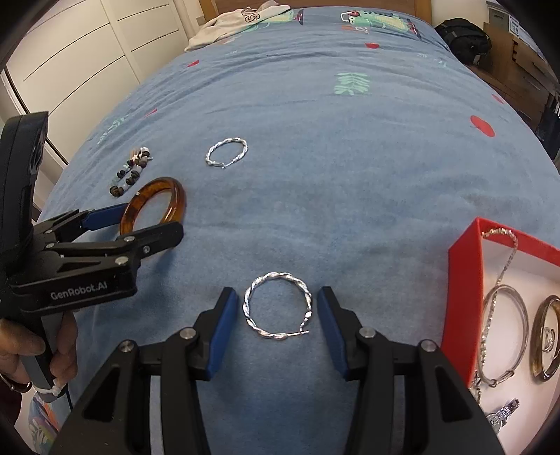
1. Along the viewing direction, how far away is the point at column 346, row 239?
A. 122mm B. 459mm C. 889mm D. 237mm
A
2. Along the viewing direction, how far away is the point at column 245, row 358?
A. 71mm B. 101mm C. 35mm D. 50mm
B
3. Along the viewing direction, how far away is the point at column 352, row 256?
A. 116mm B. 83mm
A
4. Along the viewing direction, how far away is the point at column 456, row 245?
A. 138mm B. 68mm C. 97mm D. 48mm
C
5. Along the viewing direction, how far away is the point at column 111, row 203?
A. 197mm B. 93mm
A
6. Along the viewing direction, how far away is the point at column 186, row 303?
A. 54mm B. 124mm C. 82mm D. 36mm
B
